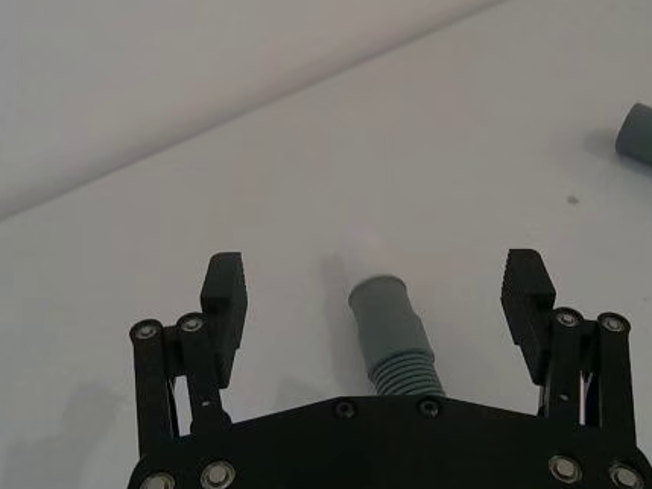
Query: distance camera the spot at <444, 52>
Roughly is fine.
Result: The depth of the spot at <444, 52> is 40cm.
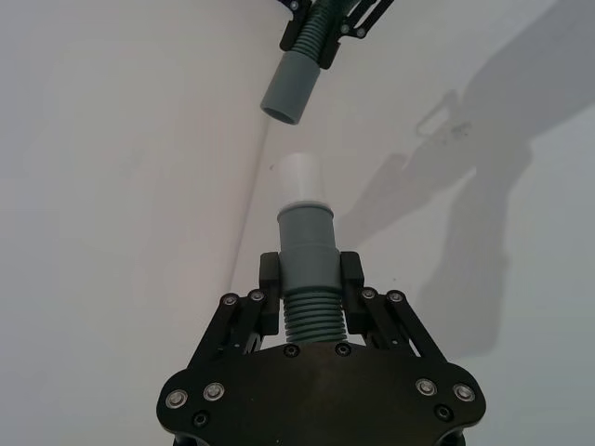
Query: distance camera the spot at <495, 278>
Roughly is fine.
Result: The depth of the spot at <495, 278> is 24cm.
